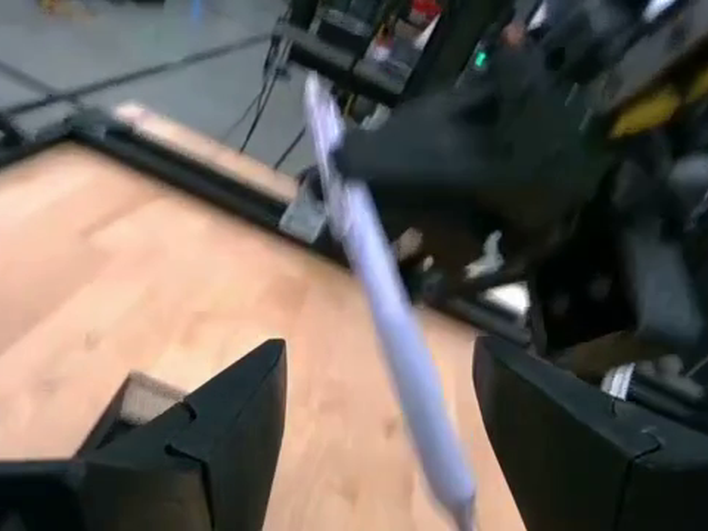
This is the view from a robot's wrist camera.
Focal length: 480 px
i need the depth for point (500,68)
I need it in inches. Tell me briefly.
Around 6.6 inches.
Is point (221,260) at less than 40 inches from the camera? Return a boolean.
True
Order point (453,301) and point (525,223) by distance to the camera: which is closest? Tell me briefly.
The nearer one is point (525,223).
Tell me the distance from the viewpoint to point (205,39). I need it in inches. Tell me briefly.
The depth is 169.1 inches.
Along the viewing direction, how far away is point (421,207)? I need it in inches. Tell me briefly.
Roughly 6.6 inches from the viewpoint.
